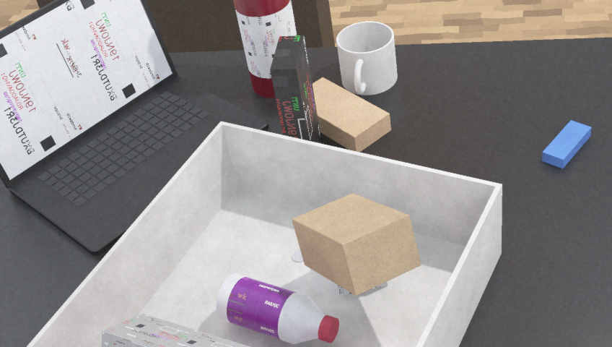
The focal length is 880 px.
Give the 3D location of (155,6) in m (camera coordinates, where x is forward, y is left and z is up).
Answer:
(2.533, 0.434, 0.480)

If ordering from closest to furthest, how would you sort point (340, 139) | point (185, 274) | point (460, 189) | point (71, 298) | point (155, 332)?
point (155, 332) → point (71, 298) → point (460, 189) → point (185, 274) → point (340, 139)

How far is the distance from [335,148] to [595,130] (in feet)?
1.338

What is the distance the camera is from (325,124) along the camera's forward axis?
1.336 metres

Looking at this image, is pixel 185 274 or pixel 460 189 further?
pixel 185 274

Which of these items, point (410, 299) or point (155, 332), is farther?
point (410, 299)

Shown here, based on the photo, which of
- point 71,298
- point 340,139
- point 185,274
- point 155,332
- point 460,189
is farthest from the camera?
point 340,139

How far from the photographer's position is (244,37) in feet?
4.557

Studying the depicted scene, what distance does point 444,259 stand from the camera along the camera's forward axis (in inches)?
44.36

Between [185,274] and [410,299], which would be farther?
[185,274]

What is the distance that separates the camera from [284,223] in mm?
1217

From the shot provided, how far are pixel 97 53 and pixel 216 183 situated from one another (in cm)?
33.7

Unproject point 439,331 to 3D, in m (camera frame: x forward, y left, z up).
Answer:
(0.936, -0.143, -0.168)

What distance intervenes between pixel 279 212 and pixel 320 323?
0.249 m

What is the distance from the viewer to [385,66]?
1388mm

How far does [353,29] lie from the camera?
143.2 centimetres

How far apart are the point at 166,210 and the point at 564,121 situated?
0.600 m

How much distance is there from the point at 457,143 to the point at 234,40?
1390mm

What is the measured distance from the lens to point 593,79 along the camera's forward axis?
1.366 metres

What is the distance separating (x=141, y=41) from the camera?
145.0cm

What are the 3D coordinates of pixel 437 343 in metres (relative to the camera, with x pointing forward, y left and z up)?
(0.939, -0.141, -0.181)

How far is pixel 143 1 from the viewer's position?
4.719ft

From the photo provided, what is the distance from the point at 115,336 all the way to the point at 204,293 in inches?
10.66
